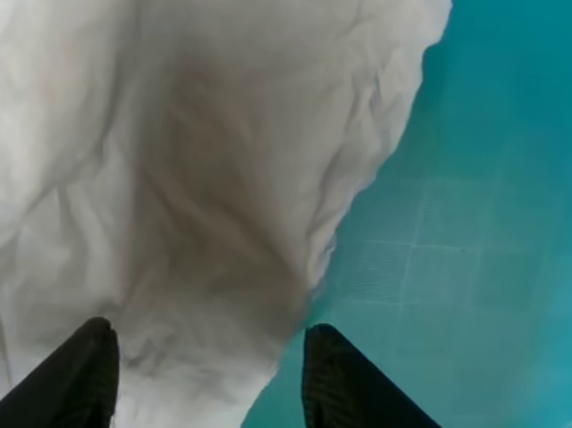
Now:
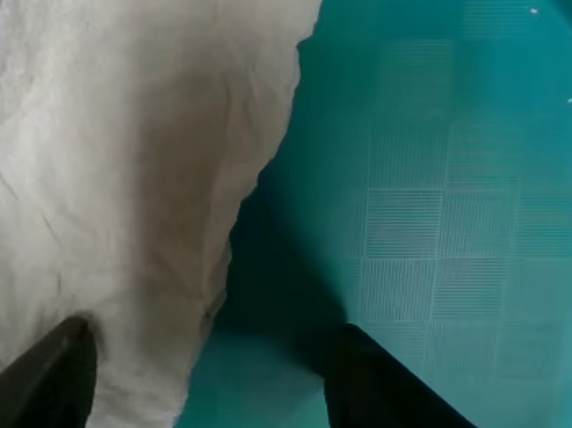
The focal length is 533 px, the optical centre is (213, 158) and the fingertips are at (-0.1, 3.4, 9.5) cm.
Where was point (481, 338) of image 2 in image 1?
[510, 326]
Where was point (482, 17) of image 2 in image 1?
[553, 31]
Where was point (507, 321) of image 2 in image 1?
[536, 311]
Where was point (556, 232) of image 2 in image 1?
out of view
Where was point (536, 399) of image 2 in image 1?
[553, 386]
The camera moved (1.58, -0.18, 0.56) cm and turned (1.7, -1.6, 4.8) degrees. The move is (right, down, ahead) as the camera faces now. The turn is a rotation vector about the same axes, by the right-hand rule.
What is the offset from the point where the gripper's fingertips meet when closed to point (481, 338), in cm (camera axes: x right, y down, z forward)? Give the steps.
Same point in image 1: (510, 326)
Lens distortion: small
Without the rotation = (510, 326) rotated by (-1.7, 1.6, -4.8) degrees = (547, 320)
Disparity in x = 547 − 481 = 66 px
Pixels from centre = 547 − 213 = 334 px
Depth = (focal length × move right − pixels from centre × move ahead) ÷ disparity = (533 × 1.58 − 334 × 0.56) ÷ 66 = (842.14 − 187.04) ÷ 66 = 655.1 ÷ 66 = 9.9 cm
Right of the camera = (x − centre x) × depth ÷ focal length = (481 − 213) × 9.9 ÷ 533 = 5.0 cm
Down from the camera = (y − centre y) × depth ÷ focal length = (338 − 158) × 9.9 ÷ 533 = 3.3 cm
Offset = (right, down, depth) − fingertips = (5.0, 3.3, 9.9) − (-0.1, 3.4, 9.5) = (5.1, -0.1, 0.4) cm
Would closing now pinch that exact spot? no
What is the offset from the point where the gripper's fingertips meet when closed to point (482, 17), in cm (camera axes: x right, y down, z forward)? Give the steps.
Same point in image 1: (553, 31)
Lens distortion: small
Without the rotation = (553, 31) rotated by (-1.7, 1.6, -4.8) degrees = (560, 17)
Disparity in x = 560 − 482 = 78 px
Pixels from centre = 560 − 213 = 347 px
Depth = (focal length × move right − pixels from centre × move ahead) ÷ disparity = (533 × 1.58 − 347 × 0.56) ÷ 78 = (842.14 − 194.32) ÷ 78 = 647.82 ÷ 78 = 8.3 cm
Right of the camera = (x − centre x) × depth ÷ focal length = (482 − 213) × 8.3 ÷ 533 = 4.2 cm
Down from the camera = (y − centre y) × depth ÷ focal length = (17 − 158) × 8.3 ÷ 533 = -2.2 cm
Offset = (right, down, depth) − fingertips = (4.2, -2.2, 8.3) − (-0.1, 3.4, 9.5) = (4.3, -5.6, -1.2) cm
Would closing now pinch that exact spot? no
